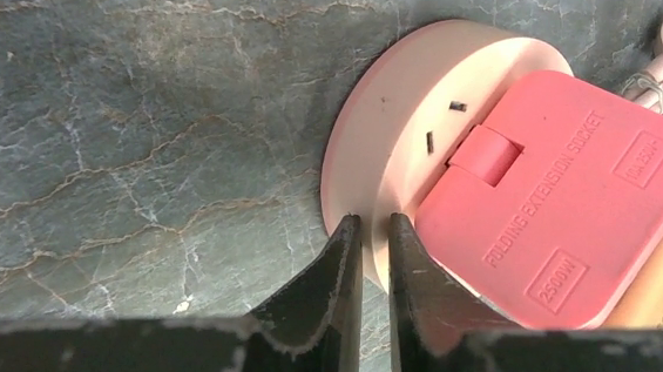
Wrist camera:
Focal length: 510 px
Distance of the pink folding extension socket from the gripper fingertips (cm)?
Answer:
5.1
